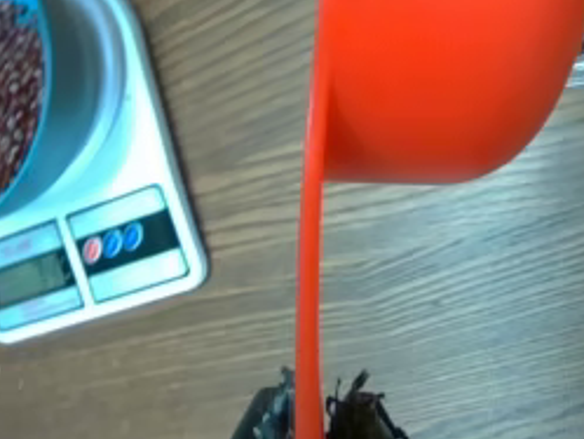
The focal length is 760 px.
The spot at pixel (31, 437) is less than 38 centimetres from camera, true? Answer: no
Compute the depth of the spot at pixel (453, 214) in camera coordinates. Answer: 39.7 centimetres
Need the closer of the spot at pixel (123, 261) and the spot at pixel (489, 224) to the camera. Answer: the spot at pixel (489, 224)
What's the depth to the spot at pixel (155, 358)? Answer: 46.6 centimetres
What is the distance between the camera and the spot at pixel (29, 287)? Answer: 47.4 centimetres
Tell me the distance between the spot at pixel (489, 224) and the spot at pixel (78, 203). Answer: 23.5 centimetres
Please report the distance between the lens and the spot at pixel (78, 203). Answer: 45.3 centimetres
